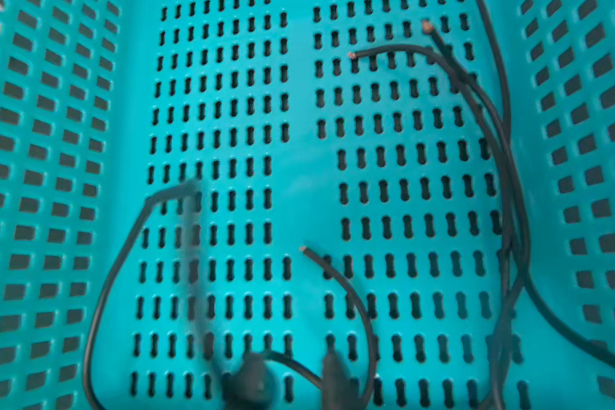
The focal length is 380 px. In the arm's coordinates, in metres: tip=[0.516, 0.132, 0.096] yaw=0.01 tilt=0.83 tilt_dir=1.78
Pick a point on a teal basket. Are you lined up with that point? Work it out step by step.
Teal basket: pixel (53, 69)
Where the gripper would land, going straight down: (282, 374)
Gap right in the image ≈ -0.110 m
Gap up in the image ≈ 0.108 m
Image right, in the arm's axes = (cos(yaw), sin(yaw)) = (cos(0.01), sin(0.01)) = (1.000, 0.010)
Image up, in the arm's axes = (-sin(yaw), cos(yaw)) = (-0.010, 1.000)
Move = gap right × image right + gap up × image up = -0.110 × (1.000, 0.010) + 0.108 × (-0.010, 1.000) = (-0.111, 0.107) m
Target = tip + move = (0.516, 0.132) + (-0.111, 0.107) = (0.405, 0.239) m
Distance to move = √((-0.111)² + 0.107²) = 0.154 m
Lined up (within 0.02 m)? 0.154 ≥ 0.02, so no
